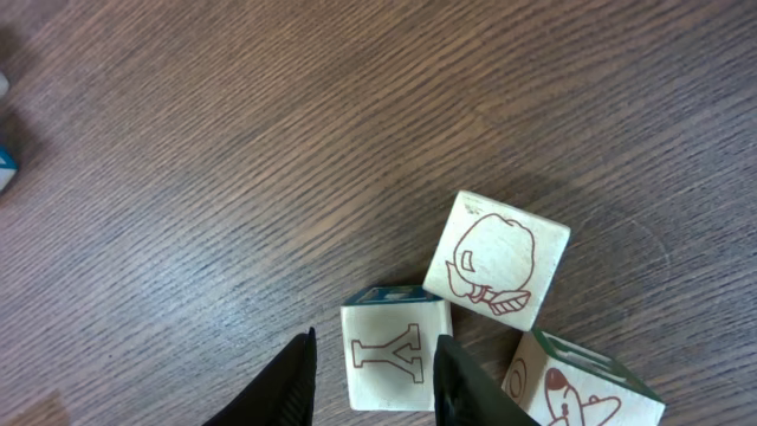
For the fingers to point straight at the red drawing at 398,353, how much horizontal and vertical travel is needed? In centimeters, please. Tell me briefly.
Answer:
I'd say 0.7 cm right and 0.8 cm down.
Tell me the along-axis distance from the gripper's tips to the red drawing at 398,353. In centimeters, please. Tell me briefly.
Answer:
0.8 cm ahead.
